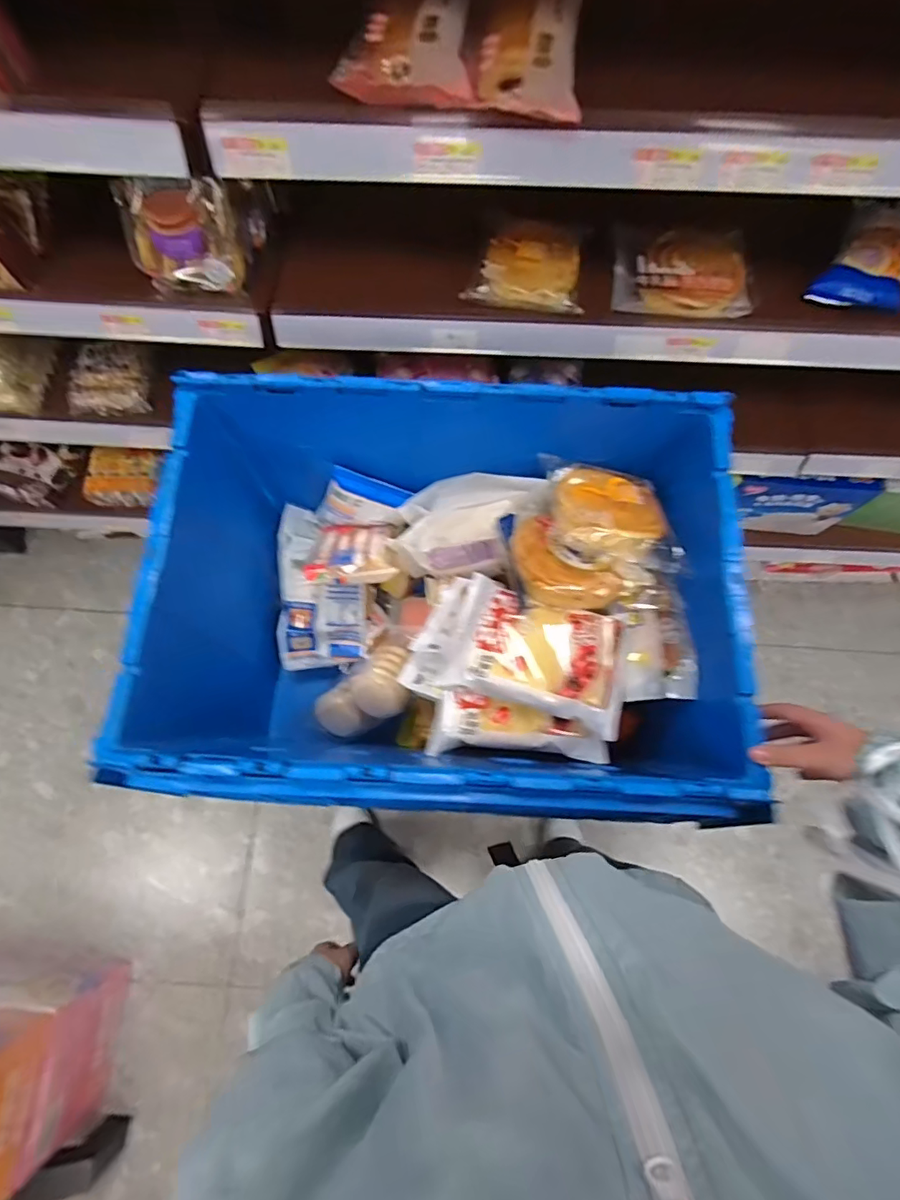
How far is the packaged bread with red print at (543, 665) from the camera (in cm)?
54.5
